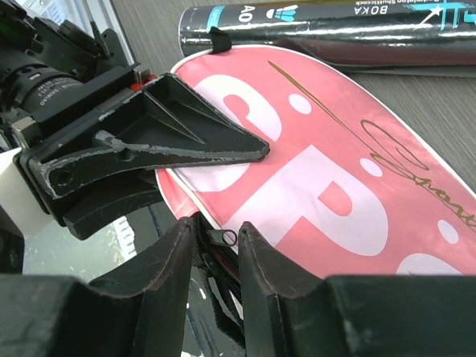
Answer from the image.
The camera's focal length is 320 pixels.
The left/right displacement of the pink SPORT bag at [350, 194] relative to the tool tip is 0.081 m right.
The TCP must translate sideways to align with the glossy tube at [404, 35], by 0.155 m right.
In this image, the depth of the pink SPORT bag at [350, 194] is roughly 0.189 m.
